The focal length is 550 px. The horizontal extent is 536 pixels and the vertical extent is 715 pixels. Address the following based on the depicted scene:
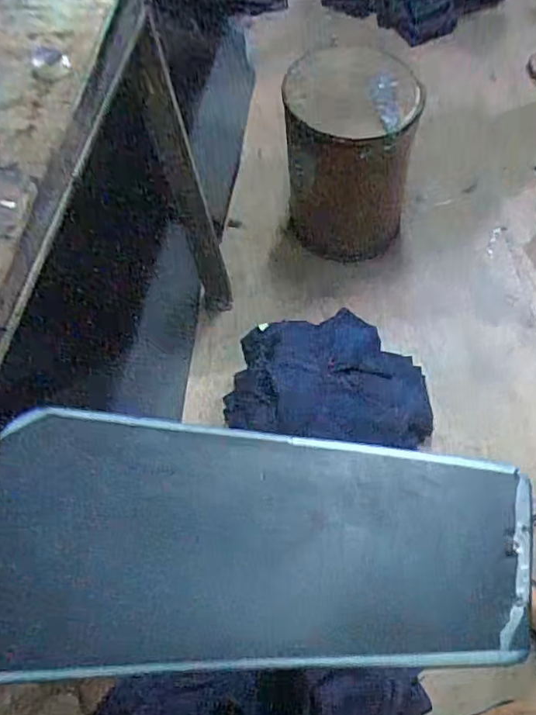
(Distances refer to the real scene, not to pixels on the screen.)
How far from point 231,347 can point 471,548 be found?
1289mm

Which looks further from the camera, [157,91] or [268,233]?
[268,233]

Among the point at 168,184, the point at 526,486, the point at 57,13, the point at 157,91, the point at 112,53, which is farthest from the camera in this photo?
the point at 168,184

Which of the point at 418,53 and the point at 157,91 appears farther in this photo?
the point at 418,53

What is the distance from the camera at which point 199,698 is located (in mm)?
507

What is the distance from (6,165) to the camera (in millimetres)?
845

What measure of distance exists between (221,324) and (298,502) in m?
1.247

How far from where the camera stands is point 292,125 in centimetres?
161.5

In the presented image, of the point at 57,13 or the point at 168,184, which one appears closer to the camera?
the point at 57,13

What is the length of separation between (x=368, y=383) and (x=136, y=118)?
76.1 cm

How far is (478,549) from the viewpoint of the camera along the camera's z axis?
0.437m

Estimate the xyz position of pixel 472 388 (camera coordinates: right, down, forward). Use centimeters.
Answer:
(61.0, 10.0, 157.8)

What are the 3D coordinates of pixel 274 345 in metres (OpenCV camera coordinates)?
(0.028, -0.008, 1.389)

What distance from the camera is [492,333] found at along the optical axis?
67.75 inches

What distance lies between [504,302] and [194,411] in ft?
3.397

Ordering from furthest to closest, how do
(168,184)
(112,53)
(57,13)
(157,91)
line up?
(168,184) > (157,91) > (112,53) > (57,13)

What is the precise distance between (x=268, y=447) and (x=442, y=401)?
3.708ft

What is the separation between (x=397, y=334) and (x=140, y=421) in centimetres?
132.9

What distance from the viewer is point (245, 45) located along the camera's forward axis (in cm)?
155.7

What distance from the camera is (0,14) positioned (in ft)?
3.366

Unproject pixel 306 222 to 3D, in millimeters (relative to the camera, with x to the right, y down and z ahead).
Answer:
(153, -411, 2034)

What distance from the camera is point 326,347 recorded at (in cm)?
144.5

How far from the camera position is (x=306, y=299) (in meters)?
1.895
